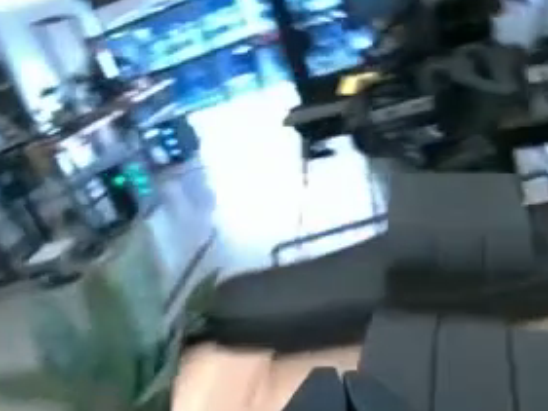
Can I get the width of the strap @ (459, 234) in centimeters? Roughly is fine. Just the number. 7
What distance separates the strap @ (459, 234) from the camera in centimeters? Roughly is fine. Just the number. 33
